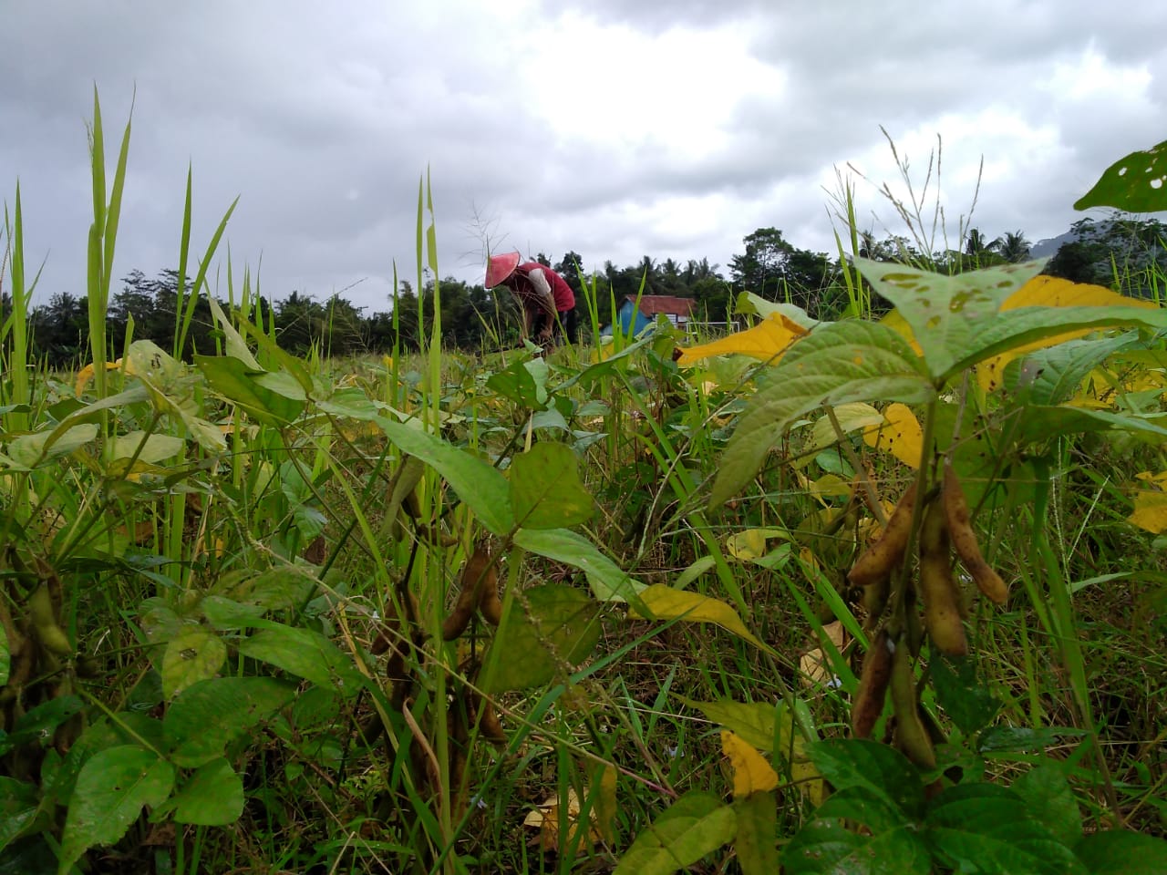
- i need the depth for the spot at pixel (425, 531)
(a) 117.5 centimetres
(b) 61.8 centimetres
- b
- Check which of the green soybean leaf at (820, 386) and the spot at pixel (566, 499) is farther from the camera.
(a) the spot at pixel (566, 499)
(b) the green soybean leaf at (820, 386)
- a
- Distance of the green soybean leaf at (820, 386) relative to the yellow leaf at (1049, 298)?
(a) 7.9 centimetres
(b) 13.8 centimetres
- b
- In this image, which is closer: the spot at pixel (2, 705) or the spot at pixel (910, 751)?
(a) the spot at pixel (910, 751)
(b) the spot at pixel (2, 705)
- a
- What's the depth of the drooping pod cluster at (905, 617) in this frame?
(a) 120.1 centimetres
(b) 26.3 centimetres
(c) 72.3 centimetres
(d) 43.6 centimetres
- d
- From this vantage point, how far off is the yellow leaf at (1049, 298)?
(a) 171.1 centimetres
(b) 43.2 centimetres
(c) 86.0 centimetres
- b
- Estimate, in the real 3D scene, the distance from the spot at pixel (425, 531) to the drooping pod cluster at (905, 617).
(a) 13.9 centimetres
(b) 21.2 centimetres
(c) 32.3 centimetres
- c
